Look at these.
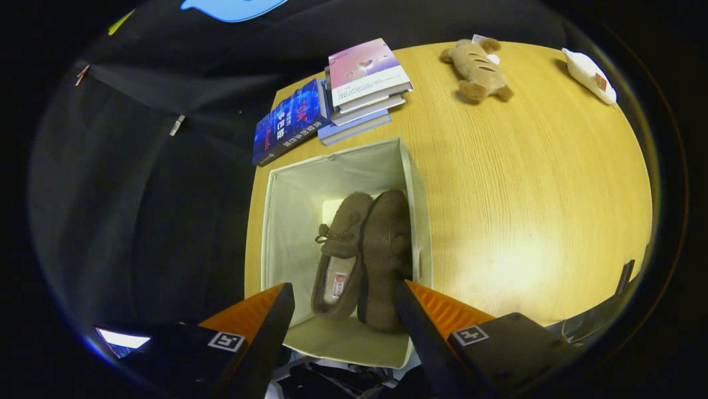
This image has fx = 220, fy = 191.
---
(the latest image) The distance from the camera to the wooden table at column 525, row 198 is 27.8 centimetres.
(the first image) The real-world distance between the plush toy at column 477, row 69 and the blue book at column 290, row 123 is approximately 45.3 centimetres.
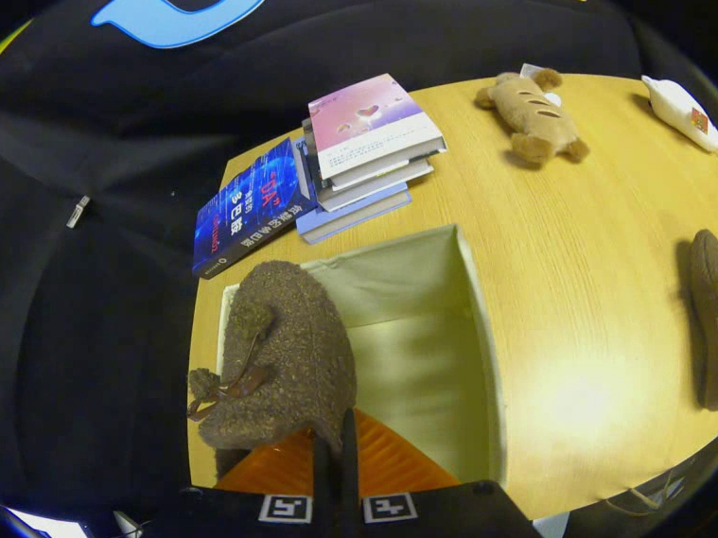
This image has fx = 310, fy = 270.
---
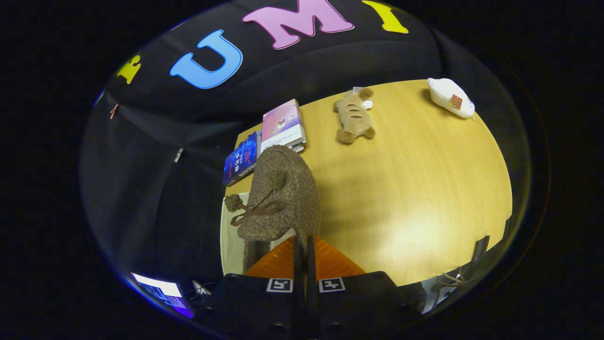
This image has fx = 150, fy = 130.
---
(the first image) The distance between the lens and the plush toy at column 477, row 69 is 30.4 centimetres.
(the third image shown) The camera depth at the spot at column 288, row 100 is 70.1 centimetres.
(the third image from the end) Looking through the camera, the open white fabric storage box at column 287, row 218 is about 32.7 centimetres away.
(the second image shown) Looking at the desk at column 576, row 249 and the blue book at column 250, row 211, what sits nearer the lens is the desk.
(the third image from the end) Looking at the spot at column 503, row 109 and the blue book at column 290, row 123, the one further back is the blue book at column 290, row 123.
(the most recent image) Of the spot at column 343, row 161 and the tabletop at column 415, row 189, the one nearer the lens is the tabletop at column 415, row 189.
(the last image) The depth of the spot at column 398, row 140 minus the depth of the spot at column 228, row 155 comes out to -65.2 centimetres.
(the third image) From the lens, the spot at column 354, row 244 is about 34.7 centimetres away.
